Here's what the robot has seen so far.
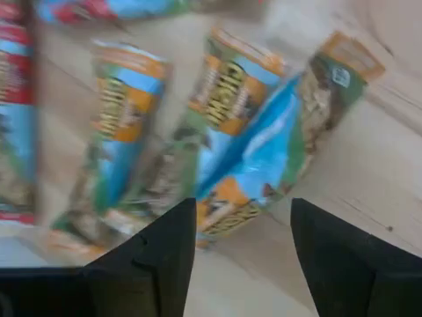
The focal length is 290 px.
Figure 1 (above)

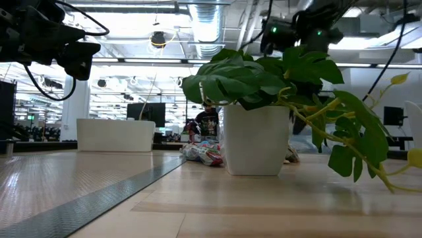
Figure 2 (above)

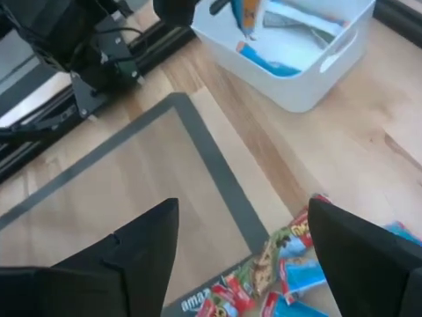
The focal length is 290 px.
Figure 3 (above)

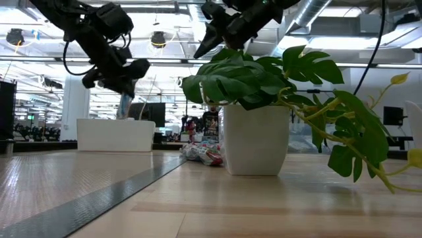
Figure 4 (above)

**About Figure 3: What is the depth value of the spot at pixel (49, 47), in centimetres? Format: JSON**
{"result_cm": 37.8}

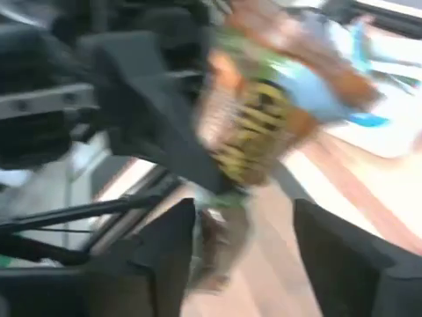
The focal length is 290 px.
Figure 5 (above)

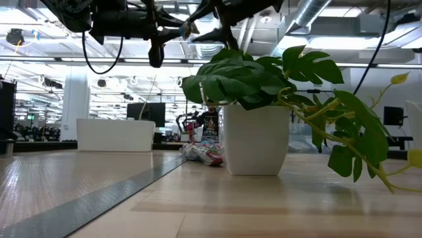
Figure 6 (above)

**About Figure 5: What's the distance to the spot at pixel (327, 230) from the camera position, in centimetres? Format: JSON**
{"result_cm": 7.8}

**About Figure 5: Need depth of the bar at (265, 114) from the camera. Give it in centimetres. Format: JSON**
{"result_cm": 8.7}

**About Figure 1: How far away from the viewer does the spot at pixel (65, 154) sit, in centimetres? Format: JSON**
{"result_cm": 19.8}

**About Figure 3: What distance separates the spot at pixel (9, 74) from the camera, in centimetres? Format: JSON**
{"result_cm": 240.6}

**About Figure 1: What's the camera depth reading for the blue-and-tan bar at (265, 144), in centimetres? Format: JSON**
{"result_cm": 14.2}

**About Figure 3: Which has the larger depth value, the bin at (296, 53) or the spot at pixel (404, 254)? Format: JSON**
{"result": "bin at (296, 53)"}

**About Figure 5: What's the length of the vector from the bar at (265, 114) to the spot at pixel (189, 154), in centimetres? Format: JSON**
{"result_cm": 3.2}

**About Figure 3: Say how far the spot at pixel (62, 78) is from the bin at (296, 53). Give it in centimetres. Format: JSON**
{"result_cm": 46.2}

